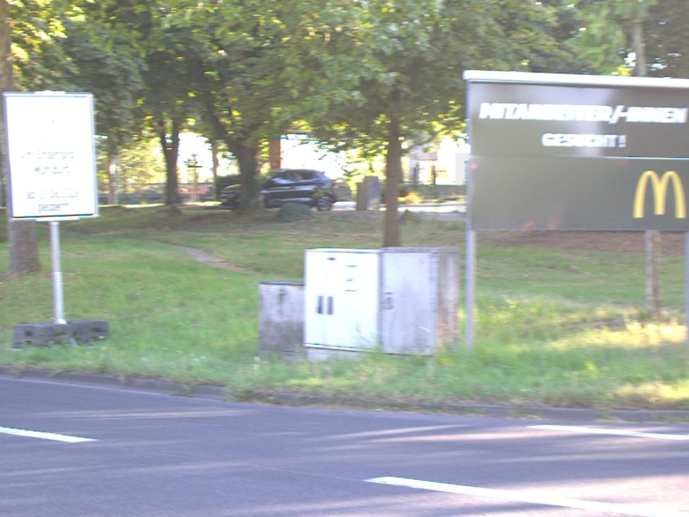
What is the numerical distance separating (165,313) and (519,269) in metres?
11.6

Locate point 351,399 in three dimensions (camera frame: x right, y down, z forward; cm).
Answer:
(7, 134, 1670)

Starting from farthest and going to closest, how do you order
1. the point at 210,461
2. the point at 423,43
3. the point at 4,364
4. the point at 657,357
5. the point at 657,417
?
the point at 423,43 > the point at 4,364 > the point at 657,357 > the point at 657,417 > the point at 210,461

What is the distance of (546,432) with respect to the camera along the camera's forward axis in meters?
14.5

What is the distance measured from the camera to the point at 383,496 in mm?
10680

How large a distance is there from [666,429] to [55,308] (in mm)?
13805

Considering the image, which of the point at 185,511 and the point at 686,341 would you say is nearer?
the point at 185,511

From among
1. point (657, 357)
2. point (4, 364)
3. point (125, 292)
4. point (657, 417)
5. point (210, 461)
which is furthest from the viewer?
point (125, 292)

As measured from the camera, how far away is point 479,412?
1578 cm

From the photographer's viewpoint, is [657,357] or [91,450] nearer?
[91,450]

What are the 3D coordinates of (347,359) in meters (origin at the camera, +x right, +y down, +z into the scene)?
(0.03, 1.10, 19.04)

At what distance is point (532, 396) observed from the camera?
51.7 ft

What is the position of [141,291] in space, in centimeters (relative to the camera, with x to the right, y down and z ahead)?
(-313, 51, 2701)

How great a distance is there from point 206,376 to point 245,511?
27.0ft

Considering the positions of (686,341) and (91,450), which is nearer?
(91,450)

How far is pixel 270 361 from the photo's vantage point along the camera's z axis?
19280mm

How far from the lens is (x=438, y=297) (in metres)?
18.1

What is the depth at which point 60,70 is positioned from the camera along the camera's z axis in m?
43.3

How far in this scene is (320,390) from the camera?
17.0 m

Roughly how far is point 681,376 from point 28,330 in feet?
36.6

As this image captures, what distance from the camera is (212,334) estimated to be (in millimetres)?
21712

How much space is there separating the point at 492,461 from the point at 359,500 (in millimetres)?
2159

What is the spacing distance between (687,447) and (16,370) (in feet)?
32.3
